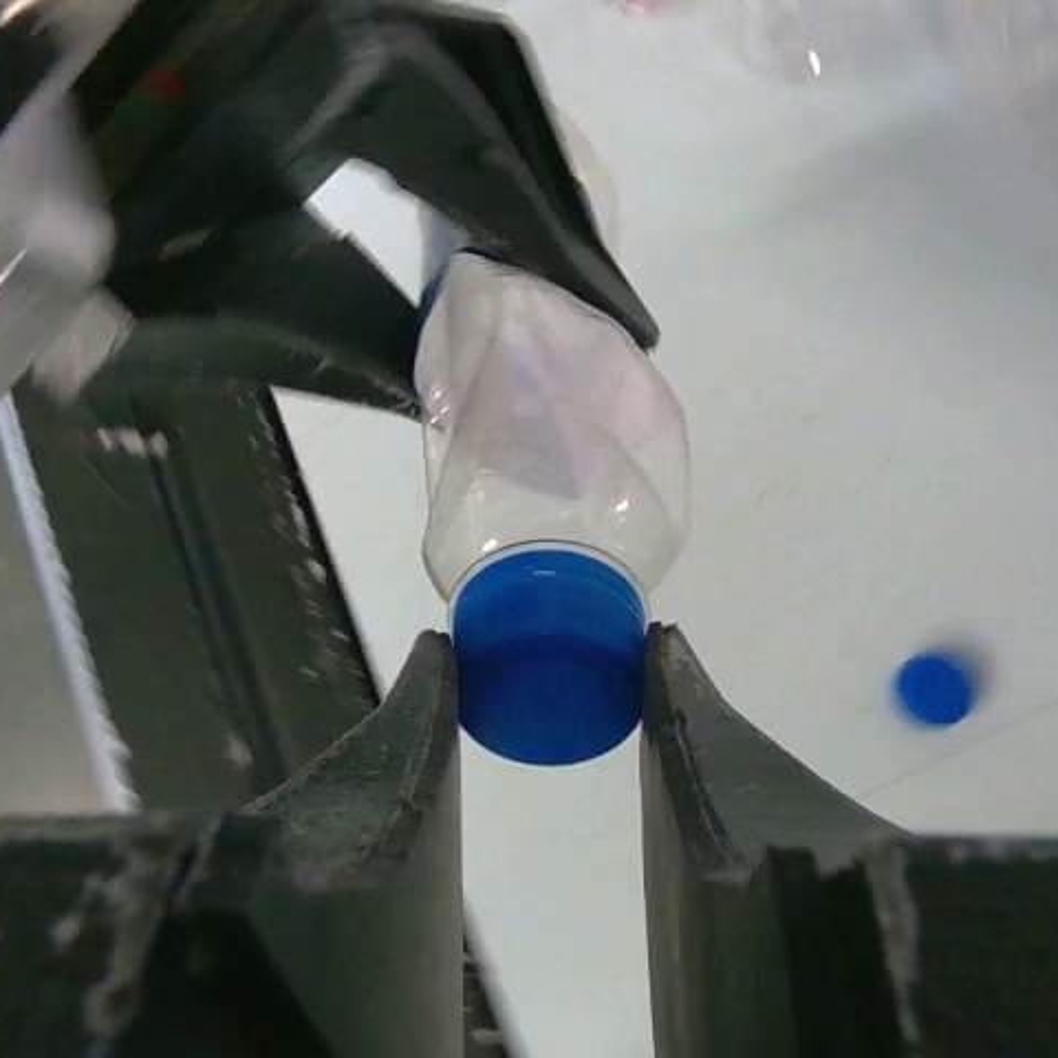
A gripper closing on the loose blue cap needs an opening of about 3.3cm.
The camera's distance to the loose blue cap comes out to 38.1cm.
